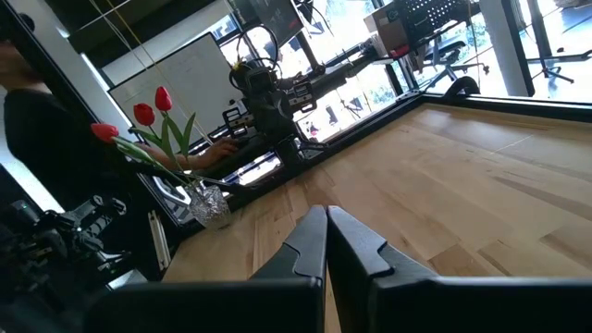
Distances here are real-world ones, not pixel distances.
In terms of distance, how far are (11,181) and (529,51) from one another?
14.515 feet

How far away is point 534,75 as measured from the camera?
8.434ft

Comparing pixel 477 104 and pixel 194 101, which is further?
pixel 194 101

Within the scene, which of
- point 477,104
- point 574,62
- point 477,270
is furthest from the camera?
point 574,62

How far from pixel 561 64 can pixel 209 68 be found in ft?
10.631

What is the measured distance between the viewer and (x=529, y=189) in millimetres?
332

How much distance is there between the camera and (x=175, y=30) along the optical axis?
342.8 centimetres

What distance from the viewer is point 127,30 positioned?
3335 mm

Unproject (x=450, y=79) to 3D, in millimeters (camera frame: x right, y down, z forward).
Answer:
(1698, -1005, 3416)

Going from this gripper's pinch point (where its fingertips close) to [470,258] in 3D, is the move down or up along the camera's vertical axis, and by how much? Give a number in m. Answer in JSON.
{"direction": "down", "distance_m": 0.071}

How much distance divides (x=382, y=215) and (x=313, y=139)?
0.463m

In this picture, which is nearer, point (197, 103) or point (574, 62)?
point (574, 62)

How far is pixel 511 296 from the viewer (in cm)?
3.5

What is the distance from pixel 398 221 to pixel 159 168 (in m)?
0.551

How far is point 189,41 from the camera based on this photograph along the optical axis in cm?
346.5

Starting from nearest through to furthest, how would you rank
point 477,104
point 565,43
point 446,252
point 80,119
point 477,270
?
1. point 477,270
2. point 446,252
3. point 477,104
4. point 80,119
5. point 565,43

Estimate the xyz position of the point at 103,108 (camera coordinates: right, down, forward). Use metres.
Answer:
(-2.141, -0.627, 3.202)

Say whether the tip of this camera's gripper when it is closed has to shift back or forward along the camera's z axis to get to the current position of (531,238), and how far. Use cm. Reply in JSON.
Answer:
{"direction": "forward", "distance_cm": 16.8}

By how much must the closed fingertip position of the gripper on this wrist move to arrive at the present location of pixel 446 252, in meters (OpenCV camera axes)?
(0.141, 0.072, 0.205)

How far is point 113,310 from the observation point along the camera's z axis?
3.5 centimetres

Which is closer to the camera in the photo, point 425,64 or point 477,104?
point 477,104

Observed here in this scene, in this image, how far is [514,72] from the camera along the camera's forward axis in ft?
7.276

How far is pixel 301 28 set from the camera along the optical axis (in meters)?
1.102

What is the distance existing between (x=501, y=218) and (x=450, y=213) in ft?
0.184

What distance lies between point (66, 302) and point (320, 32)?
3.398 m

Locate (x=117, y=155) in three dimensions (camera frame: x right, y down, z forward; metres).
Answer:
(-0.431, -0.026, 0.698)

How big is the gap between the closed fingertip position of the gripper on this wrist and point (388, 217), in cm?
33.2
